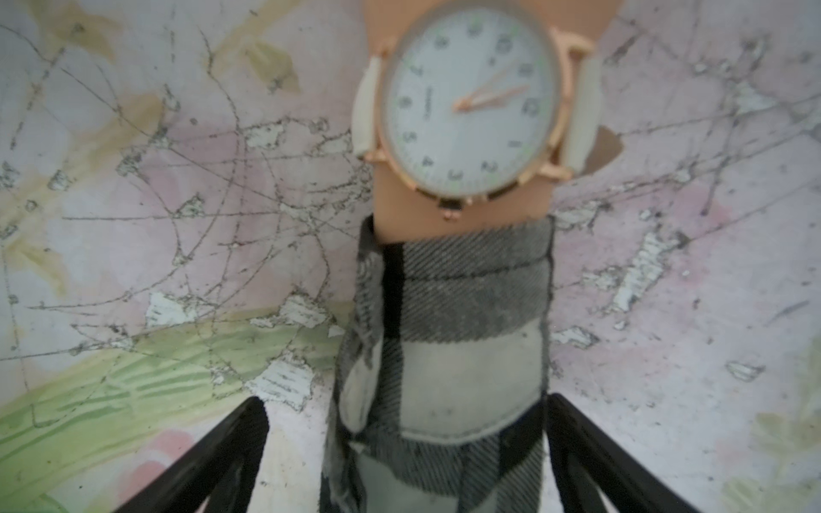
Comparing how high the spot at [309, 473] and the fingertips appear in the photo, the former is lower.
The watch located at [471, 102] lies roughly 9 centimeters from the fingertips.
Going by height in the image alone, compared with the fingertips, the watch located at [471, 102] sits higher.
